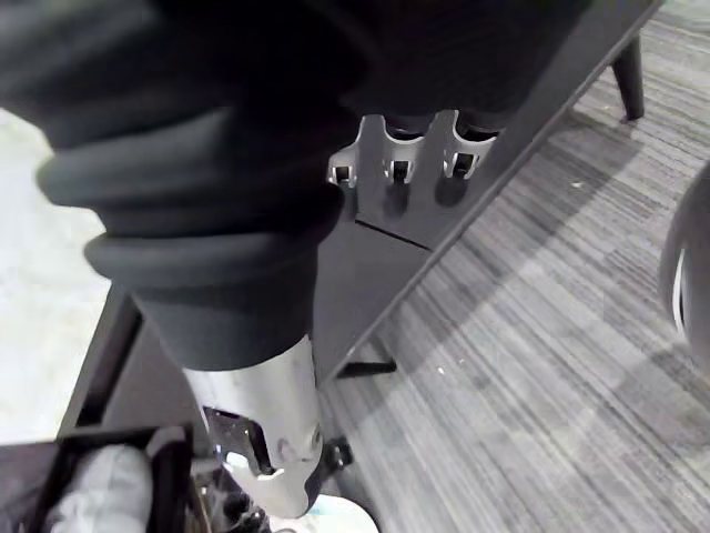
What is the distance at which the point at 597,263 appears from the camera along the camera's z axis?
0.586m

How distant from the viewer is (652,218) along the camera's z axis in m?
0.544

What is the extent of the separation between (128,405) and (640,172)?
0.852 metres

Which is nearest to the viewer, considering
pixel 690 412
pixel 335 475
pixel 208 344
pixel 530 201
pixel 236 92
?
pixel 236 92

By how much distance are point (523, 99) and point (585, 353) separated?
0.646m

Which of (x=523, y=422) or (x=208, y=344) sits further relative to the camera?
(x=523, y=422)

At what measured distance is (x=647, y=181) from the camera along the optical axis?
0.558 m

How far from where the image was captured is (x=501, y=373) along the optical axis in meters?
0.662

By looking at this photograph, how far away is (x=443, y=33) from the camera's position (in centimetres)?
4.8

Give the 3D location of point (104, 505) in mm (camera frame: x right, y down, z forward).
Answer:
(-412, 384, 565)

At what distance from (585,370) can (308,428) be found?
648mm

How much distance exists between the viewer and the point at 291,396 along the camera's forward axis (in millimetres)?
74

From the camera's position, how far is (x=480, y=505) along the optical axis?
2.126 feet

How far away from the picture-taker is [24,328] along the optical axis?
0.280 meters

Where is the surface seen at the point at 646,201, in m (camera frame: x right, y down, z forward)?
(0.496, -0.130, 0.554)

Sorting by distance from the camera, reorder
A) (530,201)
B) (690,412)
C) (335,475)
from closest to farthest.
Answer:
(690,412)
(530,201)
(335,475)

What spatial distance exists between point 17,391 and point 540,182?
84.8cm

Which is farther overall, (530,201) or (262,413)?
(530,201)

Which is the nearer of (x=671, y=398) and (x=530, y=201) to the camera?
(x=671, y=398)

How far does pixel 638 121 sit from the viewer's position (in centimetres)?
57.9

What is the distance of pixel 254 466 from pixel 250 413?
0.018m

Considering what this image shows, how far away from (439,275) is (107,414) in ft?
2.185

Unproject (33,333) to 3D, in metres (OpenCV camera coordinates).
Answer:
(-0.270, 0.046, 0.287)
